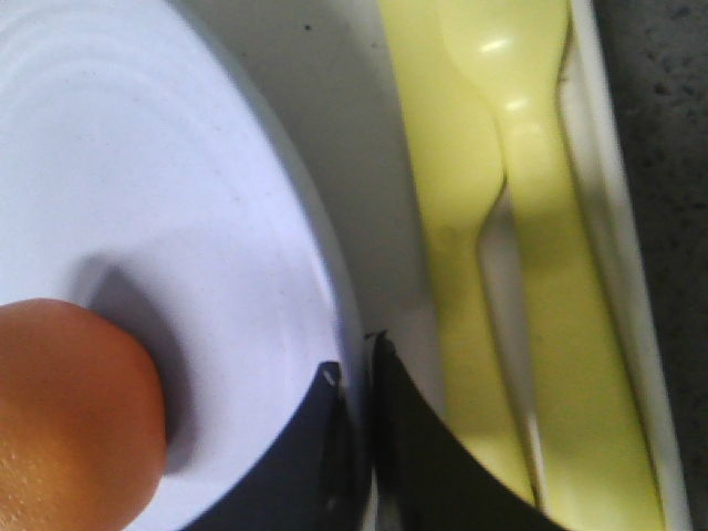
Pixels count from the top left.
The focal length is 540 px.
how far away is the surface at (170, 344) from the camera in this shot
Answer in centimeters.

The surface at (170, 344) sits about 16.1 cm away.

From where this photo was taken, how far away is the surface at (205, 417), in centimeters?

The depth is 15.8 cm.

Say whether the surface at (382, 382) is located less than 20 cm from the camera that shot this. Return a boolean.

True

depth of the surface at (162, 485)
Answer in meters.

Roughly 0.171 m.

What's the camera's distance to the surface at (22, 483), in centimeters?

Around 13.4 cm.

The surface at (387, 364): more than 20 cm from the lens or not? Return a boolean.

False

